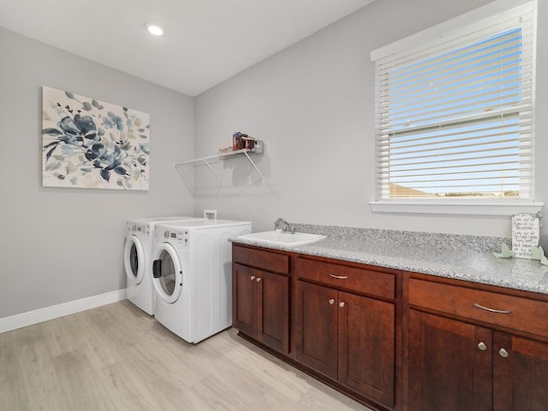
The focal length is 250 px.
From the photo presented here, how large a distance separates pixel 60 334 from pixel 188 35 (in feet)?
9.55

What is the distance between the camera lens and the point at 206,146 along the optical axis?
3.48 m

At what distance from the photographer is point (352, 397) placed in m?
1.50

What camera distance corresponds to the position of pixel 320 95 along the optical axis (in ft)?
7.35

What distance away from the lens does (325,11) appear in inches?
79.6

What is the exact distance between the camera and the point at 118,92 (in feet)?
9.77

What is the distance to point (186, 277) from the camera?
80.9 inches

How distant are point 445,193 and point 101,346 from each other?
2.84m

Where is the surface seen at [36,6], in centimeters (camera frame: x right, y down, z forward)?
(-187, -157, 203)

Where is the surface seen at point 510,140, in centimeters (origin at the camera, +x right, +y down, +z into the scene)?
(135, -37, 141)

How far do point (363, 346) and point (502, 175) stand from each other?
4.14 feet

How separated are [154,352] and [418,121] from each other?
2613 millimetres

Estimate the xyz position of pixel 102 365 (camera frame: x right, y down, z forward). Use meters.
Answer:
(-1.22, 1.15, 1.83)

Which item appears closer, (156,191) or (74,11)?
(74,11)

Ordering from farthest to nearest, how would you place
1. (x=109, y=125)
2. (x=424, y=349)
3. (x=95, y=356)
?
(x=109, y=125) → (x=95, y=356) → (x=424, y=349)

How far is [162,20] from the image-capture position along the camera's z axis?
7.08 ft

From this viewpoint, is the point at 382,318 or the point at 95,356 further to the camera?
the point at 95,356

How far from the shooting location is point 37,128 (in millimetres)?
2462

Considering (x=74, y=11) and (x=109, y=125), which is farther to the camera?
(x=109, y=125)

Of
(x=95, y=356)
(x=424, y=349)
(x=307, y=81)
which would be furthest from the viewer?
(x=307, y=81)

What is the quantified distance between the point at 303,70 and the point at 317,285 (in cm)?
195

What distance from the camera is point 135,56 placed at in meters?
2.70

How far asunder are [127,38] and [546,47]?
3102mm
